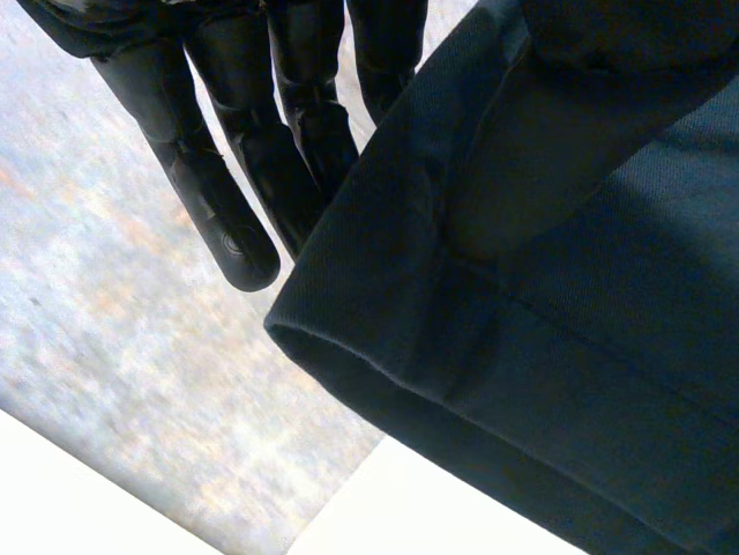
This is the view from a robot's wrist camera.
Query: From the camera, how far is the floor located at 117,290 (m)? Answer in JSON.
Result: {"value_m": 0.560}
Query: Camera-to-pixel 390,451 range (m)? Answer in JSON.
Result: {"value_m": 0.619}
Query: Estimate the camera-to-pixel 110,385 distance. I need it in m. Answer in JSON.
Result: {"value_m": 0.571}
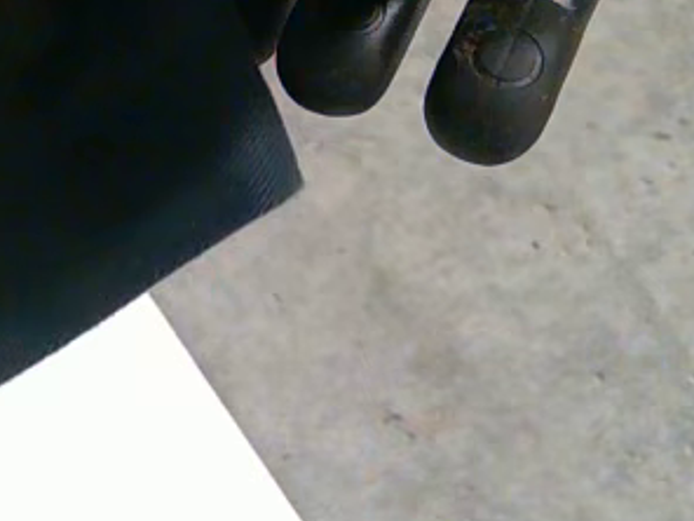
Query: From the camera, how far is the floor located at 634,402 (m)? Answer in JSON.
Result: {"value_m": 0.677}
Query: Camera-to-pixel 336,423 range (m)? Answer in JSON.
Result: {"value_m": 0.717}
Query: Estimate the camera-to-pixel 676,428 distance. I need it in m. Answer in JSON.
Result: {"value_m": 0.676}
